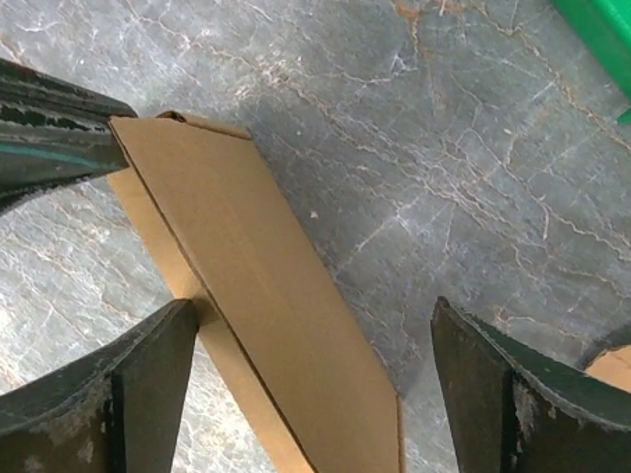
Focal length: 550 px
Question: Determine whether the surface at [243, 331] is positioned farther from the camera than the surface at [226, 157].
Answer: No.

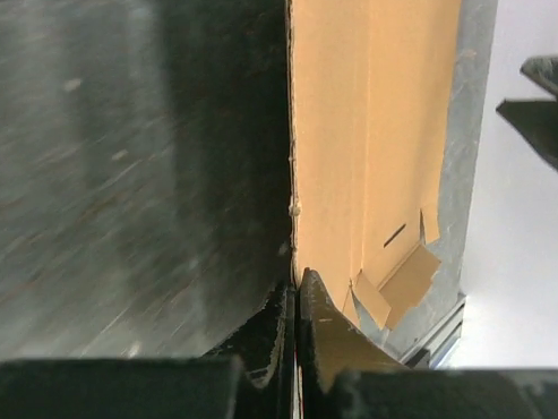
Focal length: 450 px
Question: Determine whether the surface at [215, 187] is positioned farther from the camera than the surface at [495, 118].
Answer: No.

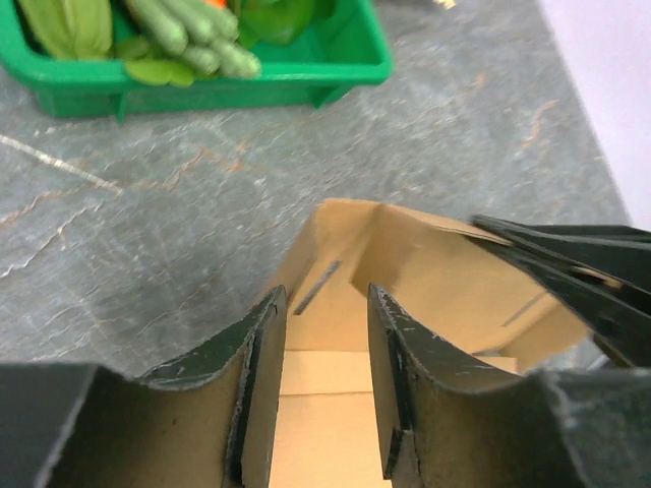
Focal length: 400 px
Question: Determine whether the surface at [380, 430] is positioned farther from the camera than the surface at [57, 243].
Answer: No.

